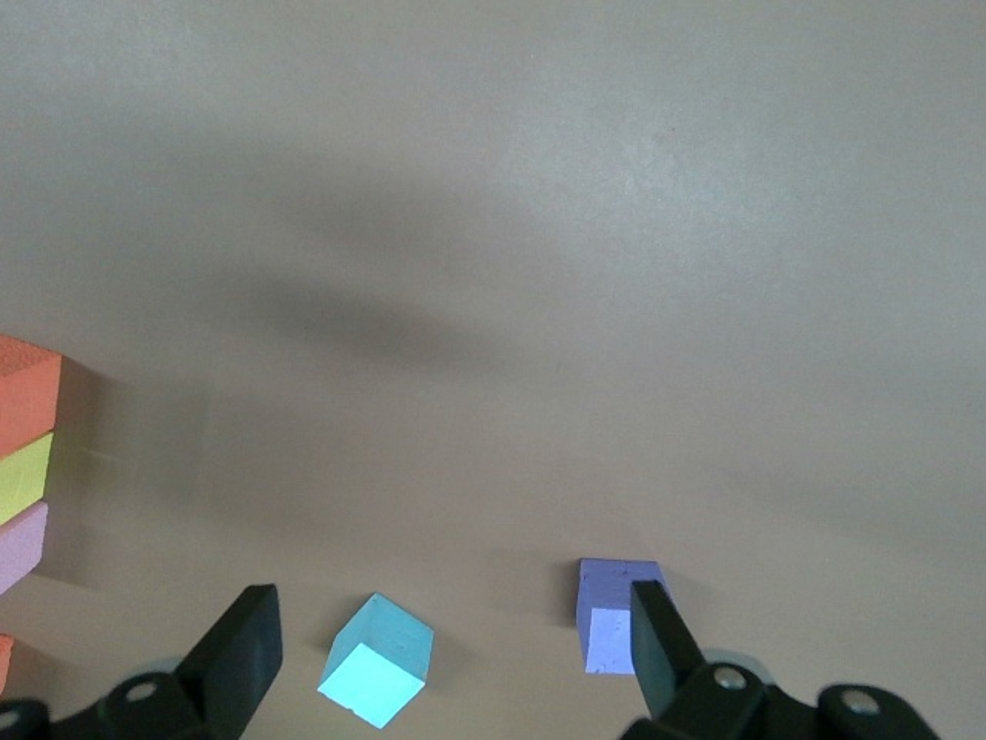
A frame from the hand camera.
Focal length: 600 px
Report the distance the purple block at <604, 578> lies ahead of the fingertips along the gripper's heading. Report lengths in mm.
I'd say 278 mm.
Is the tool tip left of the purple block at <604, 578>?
Yes
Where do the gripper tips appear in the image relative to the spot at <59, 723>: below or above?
The gripper tips appear above the spot at <59, 723> in the image.
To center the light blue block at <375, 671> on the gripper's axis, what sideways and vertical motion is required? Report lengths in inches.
The gripper should go 3.1 in left and 7.7 in down.
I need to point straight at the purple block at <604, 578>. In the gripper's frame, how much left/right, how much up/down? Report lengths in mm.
The in-plane displacement from the gripper axis to the purple block at <604, 578> amounts to 96 mm right and 132 mm down.
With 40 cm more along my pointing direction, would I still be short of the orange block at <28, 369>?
No
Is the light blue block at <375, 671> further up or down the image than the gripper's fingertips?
In the image, the light blue block at <375, 671> appears further down.
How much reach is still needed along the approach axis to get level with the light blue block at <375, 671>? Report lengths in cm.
26.0 cm.
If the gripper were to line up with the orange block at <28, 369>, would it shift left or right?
The orange block at <28, 369>? left.
